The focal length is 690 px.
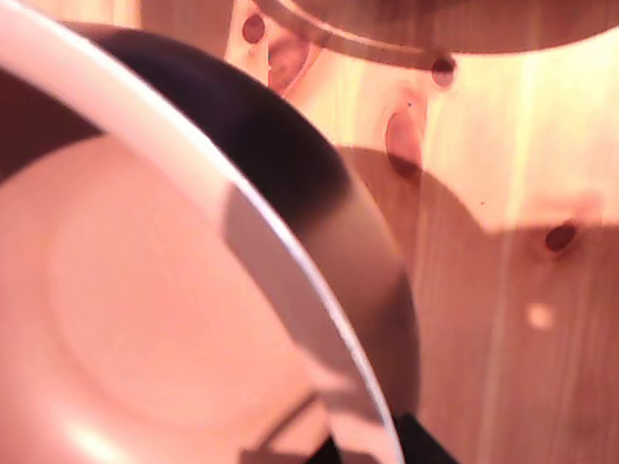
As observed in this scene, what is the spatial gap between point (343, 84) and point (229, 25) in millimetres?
74

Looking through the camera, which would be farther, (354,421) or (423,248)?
(423,248)

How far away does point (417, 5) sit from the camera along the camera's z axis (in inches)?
13.71

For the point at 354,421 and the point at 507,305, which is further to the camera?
the point at 507,305

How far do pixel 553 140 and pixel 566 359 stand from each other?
0.111 metres

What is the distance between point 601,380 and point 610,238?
0.073m

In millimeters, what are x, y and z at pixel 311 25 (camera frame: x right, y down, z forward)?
(2, -108, 373)

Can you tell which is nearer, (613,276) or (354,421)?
(354,421)

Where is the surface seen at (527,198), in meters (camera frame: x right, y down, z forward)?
(0.109, -0.017, 0.341)

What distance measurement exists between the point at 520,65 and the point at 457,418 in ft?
0.621

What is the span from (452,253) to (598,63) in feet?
0.374

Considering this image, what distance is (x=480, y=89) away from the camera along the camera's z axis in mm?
343

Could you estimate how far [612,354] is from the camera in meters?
0.336

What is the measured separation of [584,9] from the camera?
318mm

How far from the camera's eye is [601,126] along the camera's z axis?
0.323 metres

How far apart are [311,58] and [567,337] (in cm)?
19.8

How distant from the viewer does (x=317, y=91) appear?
0.379 metres

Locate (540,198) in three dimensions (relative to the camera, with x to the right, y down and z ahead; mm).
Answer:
(114, -17, 339)

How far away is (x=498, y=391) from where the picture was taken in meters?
0.363

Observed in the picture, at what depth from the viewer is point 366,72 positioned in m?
0.365

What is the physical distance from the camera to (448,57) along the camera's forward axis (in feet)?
1.137
